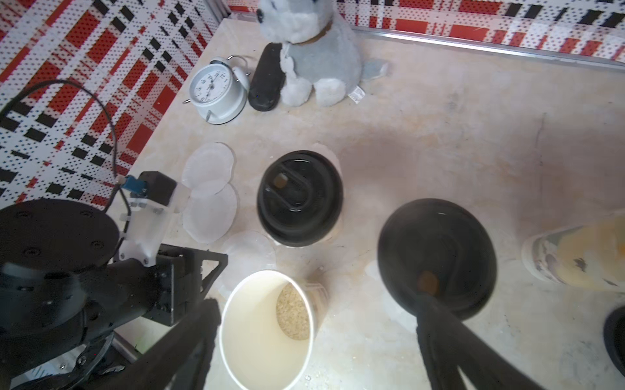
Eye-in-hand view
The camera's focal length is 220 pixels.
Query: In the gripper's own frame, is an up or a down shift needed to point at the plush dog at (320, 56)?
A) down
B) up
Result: B)
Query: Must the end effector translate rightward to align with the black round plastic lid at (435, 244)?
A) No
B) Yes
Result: B)
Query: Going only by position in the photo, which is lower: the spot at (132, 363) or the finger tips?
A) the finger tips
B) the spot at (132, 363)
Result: B)
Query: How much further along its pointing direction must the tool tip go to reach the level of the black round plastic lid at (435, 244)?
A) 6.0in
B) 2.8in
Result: B)
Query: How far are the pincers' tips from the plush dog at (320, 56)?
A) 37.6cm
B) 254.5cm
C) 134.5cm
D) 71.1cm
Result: A)
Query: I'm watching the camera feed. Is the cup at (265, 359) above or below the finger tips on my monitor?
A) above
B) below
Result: B)
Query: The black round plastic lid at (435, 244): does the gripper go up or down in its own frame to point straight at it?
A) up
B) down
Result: B)
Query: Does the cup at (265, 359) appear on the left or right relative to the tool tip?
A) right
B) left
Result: B)
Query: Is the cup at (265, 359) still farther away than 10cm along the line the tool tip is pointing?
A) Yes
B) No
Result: B)
